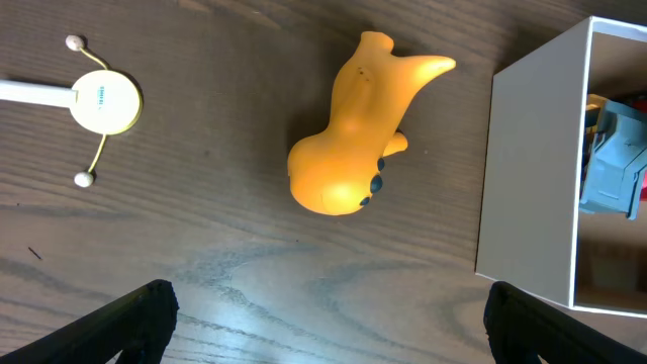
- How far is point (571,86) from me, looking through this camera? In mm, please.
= 211
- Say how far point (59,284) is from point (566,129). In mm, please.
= 381
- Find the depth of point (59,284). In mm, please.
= 250
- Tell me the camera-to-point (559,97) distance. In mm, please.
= 220
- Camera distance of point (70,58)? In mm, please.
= 262
